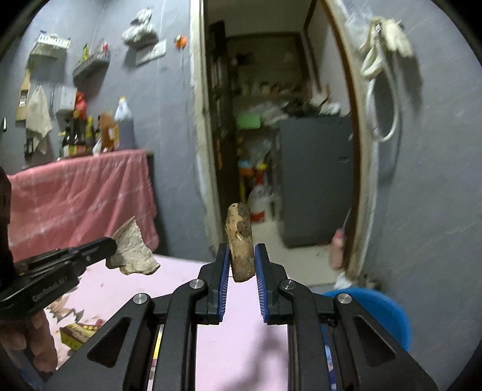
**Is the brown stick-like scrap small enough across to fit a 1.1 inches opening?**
Yes

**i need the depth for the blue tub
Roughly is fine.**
Around 11 inches

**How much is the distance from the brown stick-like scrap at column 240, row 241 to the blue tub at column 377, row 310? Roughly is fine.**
Around 17 inches

